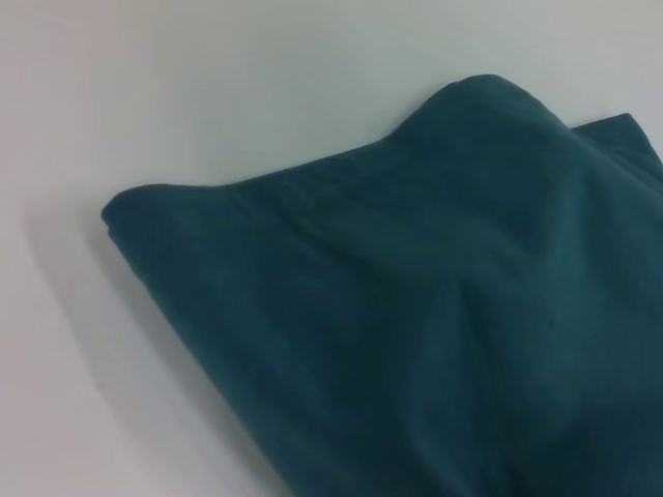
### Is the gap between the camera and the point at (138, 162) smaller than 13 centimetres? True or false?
False.

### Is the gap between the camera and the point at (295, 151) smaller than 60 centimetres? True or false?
True.

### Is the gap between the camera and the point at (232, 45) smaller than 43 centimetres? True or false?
True.

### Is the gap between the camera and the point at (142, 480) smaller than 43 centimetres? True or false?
True.

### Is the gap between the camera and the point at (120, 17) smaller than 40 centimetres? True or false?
True.

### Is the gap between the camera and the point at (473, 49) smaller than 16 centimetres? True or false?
False.

